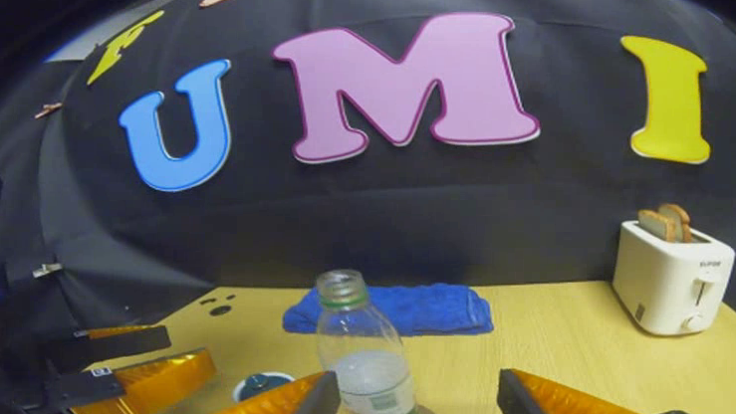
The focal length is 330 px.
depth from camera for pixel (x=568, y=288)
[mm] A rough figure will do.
511 mm
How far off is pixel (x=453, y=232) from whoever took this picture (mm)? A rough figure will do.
554 mm
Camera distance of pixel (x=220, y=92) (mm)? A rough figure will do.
544 mm
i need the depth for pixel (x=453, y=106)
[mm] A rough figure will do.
471 mm
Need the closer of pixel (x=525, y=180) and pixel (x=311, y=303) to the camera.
pixel (x=525, y=180)
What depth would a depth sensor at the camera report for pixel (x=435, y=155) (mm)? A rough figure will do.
510 mm
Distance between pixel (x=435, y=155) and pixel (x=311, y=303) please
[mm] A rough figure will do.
376 mm
